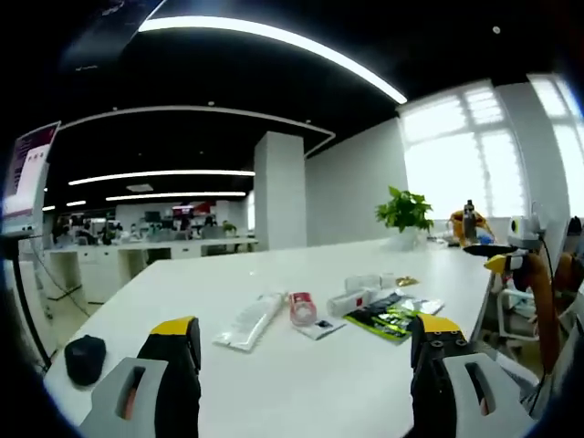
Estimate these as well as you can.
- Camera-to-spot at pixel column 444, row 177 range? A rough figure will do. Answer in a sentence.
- From where the picture was taken, the spot at pixel column 444, row 177 is about 1.9 m away.
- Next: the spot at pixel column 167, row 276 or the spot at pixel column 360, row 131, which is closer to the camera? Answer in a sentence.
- Comparing how far the spot at pixel column 167, row 276 and the spot at pixel column 360, row 131 are from the camera, the nearer is the spot at pixel column 167, row 276.
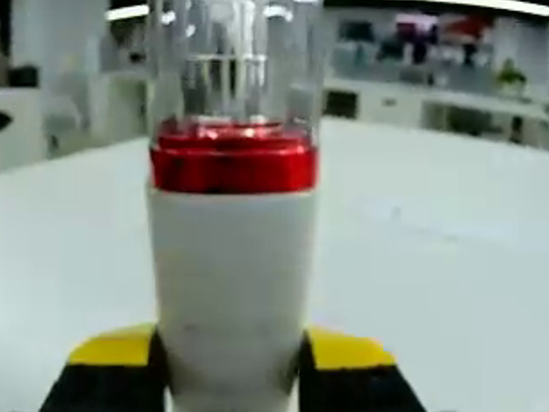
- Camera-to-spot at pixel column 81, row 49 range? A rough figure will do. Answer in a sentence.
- From where the picture was taken, the spot at pixel column 81, row 49 is about 3.7 m away.
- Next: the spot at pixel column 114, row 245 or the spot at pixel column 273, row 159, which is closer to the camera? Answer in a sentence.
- Comparing how far the spot at pixel column 114, row 245 and the spot at pixel column 273, row 159 are from the camera, the nearer is the spot at pixel column 273, row 159.
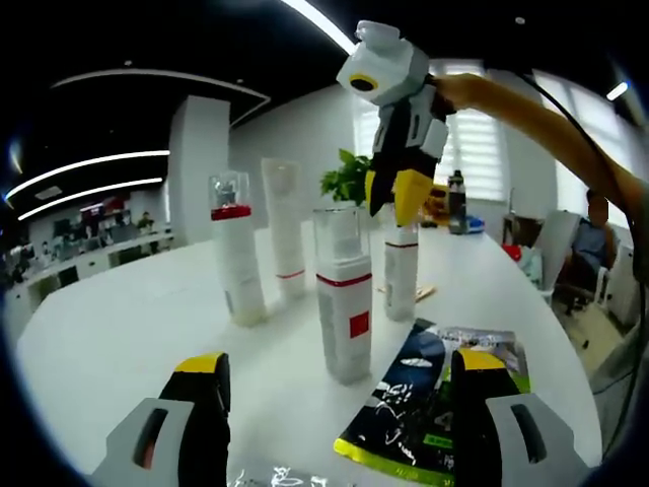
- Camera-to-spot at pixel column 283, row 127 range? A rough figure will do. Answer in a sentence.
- From where the picture was taken, the spot at pixel column 283, row 127 is about 2.7 m away.
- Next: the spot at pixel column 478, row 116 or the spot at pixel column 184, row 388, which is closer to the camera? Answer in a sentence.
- Comparing how far the spot at pixel column 478, row 116 and the spot at pixel column 184, row 388 are from the camera, the nearer is the spot at pixel column 184, row 388.
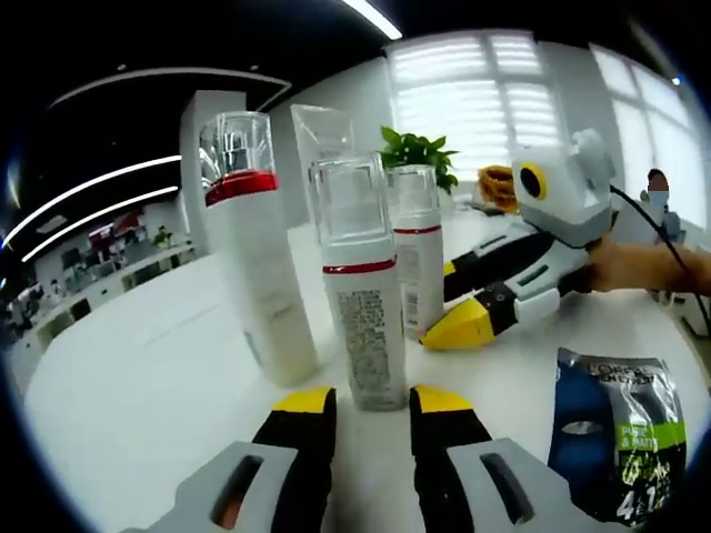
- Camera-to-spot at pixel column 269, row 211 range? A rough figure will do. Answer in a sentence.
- From where the picture was taken, the spot at pixel column 269, row 211 is about 0.1 m away.
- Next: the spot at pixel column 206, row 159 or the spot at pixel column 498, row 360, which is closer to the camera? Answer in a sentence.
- Comparing how far the spot at pixel column 206, row 159 and the spot at pixel column 498, row 360 are from the camera, the nearer is the spot at pixel column 206, row 159.
